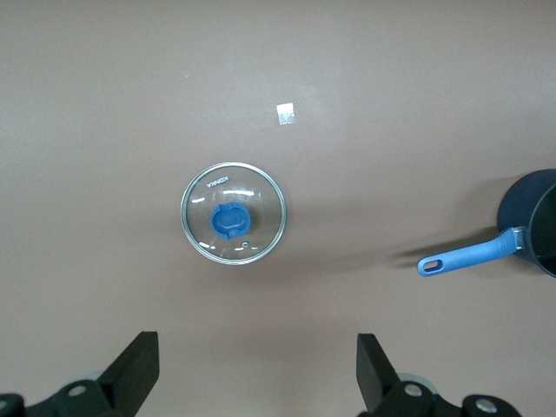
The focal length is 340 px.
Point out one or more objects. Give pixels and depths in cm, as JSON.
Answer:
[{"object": "small pale scrap", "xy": [287, 114], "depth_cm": 52.7}, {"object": "lid", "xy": [232, 214], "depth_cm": 50.7}]

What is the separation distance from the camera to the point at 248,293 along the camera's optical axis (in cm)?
58.6

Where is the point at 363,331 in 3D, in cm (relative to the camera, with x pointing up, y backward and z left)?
(-21.4, -60.2, -14.9)

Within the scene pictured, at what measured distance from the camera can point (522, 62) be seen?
0.51m

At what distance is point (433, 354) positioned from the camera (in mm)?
611

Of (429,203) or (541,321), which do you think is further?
(541,321)

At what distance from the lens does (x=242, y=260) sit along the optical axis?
0.57m

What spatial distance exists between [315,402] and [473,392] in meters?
0.30

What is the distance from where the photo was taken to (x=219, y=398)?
627mm

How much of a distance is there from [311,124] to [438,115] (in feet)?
0.66

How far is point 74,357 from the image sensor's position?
1.996ft

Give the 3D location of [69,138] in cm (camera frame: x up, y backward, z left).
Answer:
(11.7, -53.2, 33.6)

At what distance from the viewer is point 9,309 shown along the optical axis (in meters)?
0.59

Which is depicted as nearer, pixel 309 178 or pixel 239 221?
pixel 239 221

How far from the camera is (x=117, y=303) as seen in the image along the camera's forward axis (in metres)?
0.59

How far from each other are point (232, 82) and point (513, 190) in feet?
1.58

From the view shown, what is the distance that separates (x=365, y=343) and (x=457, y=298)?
0.54 meters

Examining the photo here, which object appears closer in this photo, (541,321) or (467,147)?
(467,147)
